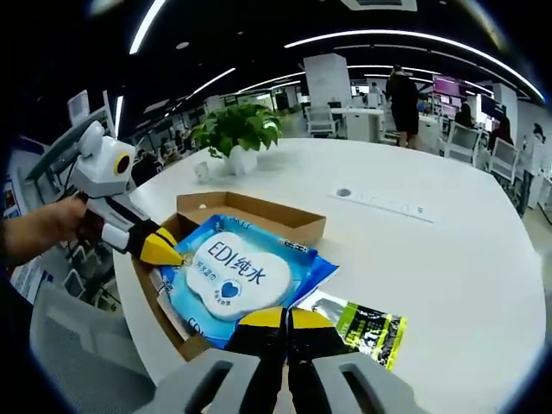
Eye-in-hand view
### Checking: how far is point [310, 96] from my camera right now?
4.564 metres

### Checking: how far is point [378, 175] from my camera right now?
0.530 metres

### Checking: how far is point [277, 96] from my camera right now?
5.026 metres

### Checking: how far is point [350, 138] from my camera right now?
2.760 metres

